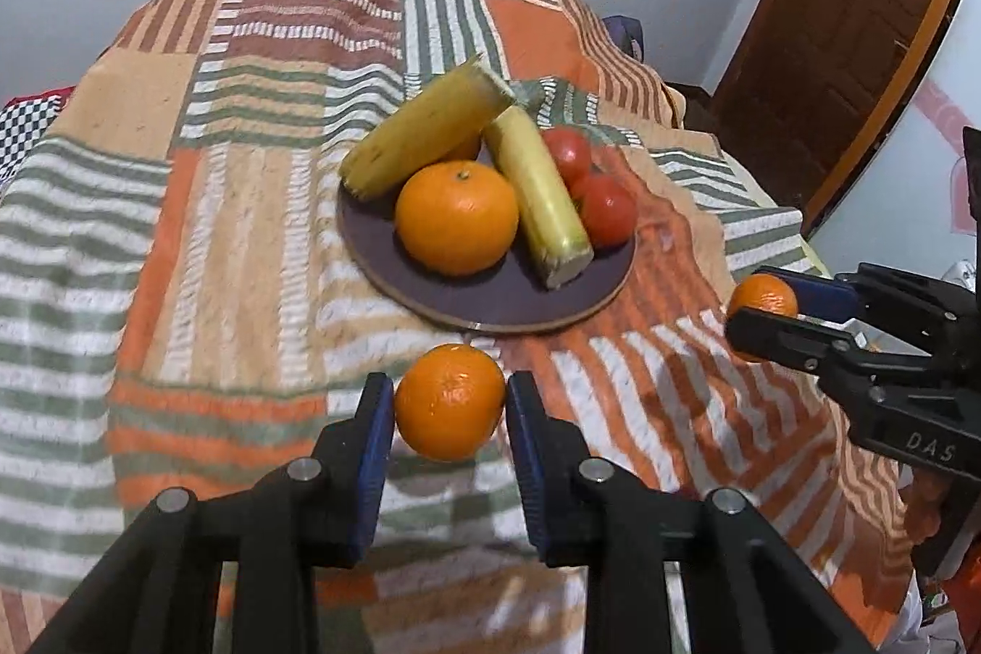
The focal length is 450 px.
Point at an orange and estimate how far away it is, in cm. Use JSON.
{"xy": [449, 398], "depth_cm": 10.9}
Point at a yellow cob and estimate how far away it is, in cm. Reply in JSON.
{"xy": [461, 101], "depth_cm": 21.6}
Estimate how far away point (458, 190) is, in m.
0.229
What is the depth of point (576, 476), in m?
0.076
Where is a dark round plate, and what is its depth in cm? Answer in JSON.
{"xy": [501, 300], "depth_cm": 24.3}
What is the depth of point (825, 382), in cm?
11.0
